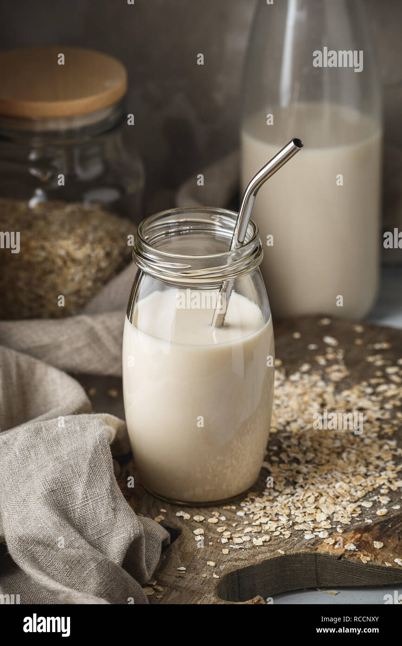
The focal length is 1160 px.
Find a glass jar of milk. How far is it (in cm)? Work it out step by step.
Position in the image: (197, 358)
Opposite edges: (195, 208), (200, 503)
Apparent size = sqrt((200 - 195)**2 + (503 - 208)**2) = 295 px
True size ~ 14.0 cm
Depth = focal length * true size / apparent size = 1160 * 14.0 / 295 = 55.1 cm
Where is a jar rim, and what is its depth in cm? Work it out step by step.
Position in the image: (195, 262)
Opposite edges: (134, 244), (262, 249)
Apparent size = sqrt((262 - 134)**2 + (249 - 244)**2) = 128 px
True size ~ 6.0 cm
Depth = focal length * true size / apparent size = 1160 * 6.0 / 128 = 54.4 cm
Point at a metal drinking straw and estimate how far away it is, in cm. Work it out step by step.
Position in the image: (246, 216)
Opposite edges: (211, 324), (293, 139)
Apparent size = sqrt((293 - 211)**2 + (324 - 139)**2) = 202 px
True size ~ 9.2 cm
Depth = focal length * true size / apparent size = 1160 * 9.2 / 202 = 52.8 cm
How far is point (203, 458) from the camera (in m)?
0.56
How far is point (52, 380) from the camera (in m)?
0.63
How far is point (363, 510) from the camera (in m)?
0.57
